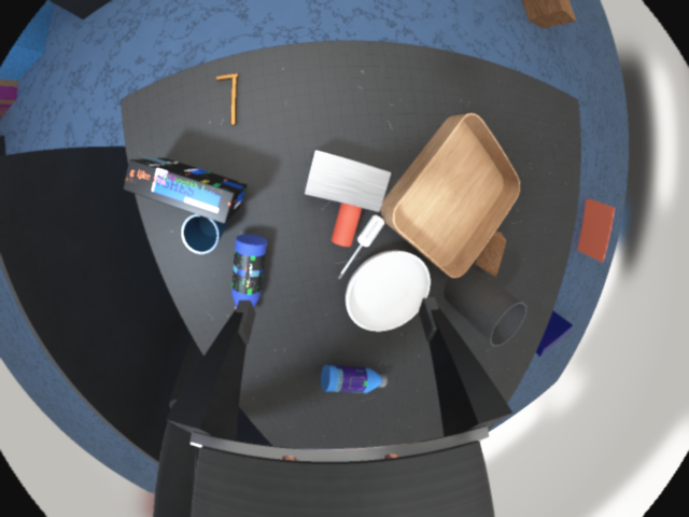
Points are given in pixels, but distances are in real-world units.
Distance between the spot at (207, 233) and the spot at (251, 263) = 8.5 cm
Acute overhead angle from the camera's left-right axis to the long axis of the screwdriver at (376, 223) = 56°
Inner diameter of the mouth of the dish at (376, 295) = 13.9 cm
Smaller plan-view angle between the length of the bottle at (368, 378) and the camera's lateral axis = 20°
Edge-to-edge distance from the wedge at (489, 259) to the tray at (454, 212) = 2.0 cm
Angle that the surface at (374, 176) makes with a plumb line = 90°
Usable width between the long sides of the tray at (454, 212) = 18.2 cm
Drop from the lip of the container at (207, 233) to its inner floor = 5.6 cm
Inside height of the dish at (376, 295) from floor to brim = 2.6 cm
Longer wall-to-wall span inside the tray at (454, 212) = 21.9 cm
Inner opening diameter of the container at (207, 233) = 4.5 cm
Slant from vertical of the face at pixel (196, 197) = 90°
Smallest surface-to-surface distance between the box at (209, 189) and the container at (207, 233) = 0.8 cm
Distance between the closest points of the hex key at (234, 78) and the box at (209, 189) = 6.7 cm
